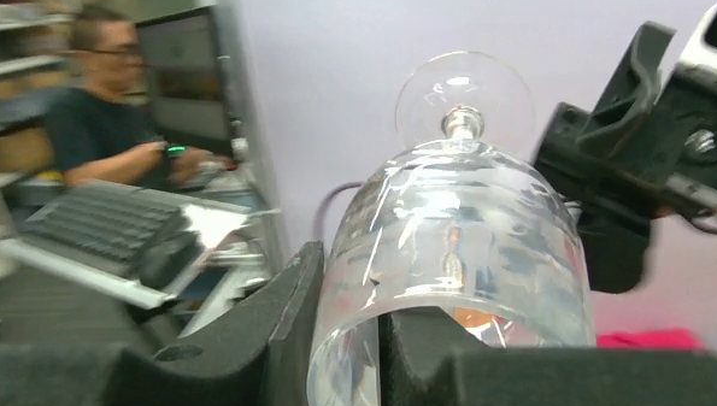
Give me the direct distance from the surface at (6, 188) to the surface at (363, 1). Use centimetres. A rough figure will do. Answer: About 406 centimetres
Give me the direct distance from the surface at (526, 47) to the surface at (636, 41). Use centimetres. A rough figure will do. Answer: About 46 centimetres
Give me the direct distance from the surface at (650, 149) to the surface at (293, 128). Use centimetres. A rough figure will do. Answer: About 64 centimetres
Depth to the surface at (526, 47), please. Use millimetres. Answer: About 764 millimetres
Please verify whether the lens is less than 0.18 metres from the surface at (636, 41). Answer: No
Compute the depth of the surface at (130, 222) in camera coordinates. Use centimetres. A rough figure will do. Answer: About 73 centimetres
